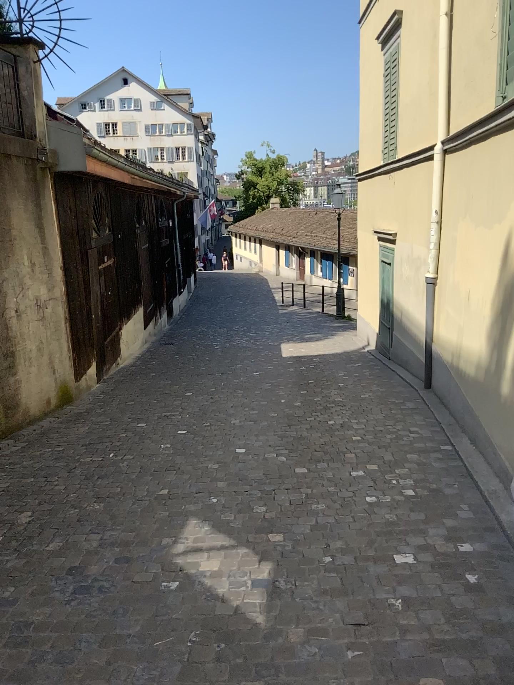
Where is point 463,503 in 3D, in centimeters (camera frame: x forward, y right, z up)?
(354, 127, -101)

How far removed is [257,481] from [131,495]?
899 mm

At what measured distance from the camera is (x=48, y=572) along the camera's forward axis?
2.99m

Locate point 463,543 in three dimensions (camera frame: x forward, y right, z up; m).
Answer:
(3.03, 1.09, -1.07)

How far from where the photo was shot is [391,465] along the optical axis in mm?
4312

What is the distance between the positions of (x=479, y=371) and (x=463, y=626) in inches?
98.8

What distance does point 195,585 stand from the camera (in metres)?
2.75

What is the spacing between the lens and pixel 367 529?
325 cm

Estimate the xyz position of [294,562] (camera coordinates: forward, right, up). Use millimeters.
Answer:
(2934, 187, -1138)

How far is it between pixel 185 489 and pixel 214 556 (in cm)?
108

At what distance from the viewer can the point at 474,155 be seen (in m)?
4.58

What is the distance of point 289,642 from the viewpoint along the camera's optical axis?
7.50 feet

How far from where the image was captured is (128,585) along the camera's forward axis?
2.79m

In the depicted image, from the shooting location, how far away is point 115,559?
3074 mm

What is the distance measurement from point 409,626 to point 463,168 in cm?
383

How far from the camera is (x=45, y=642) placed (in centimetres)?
239
